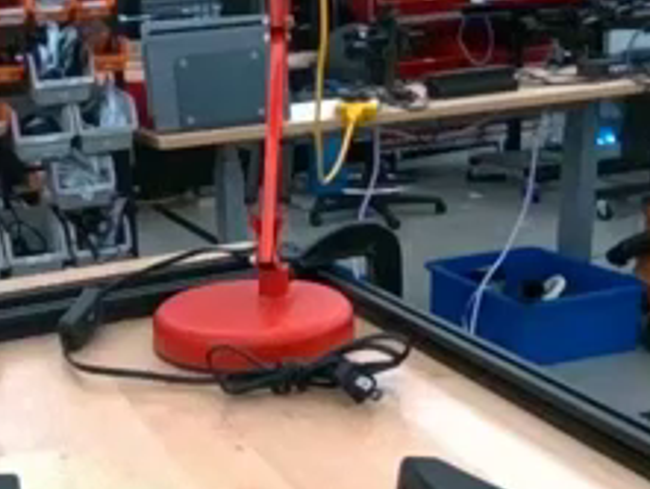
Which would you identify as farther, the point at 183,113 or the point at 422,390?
the point at 183,113

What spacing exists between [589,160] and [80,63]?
169.2 cm

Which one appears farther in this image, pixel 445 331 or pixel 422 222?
pixel 422 222

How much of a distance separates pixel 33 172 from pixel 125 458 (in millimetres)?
1880

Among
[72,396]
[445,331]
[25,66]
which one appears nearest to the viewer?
[72,396]

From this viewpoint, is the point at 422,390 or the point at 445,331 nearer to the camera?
the point at 422,390

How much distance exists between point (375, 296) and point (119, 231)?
67.67 inches

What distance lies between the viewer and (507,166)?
411.3 cm

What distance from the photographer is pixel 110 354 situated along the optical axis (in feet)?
2.21

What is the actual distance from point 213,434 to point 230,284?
8.36 inches

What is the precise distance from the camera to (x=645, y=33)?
3.95 m

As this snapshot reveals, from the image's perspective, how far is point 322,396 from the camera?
0.60 meters

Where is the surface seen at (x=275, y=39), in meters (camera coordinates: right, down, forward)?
(-0.042, -0.156, 0.757)

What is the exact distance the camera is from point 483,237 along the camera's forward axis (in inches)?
141.38

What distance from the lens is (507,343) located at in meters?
2.72

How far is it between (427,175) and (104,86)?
2078 mm

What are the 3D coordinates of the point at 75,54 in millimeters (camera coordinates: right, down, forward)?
(-579, -440, 2176)

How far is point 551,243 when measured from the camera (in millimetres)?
3409

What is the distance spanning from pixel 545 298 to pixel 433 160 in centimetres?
149.2

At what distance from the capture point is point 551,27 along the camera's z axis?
11.810ft

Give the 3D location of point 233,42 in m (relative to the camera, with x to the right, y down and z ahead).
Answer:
(-0.225, -0.476, 2.314)

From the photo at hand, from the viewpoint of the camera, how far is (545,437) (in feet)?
1.78

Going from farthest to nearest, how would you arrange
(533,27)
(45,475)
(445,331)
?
(533,27) → (445,331) → (45,475)
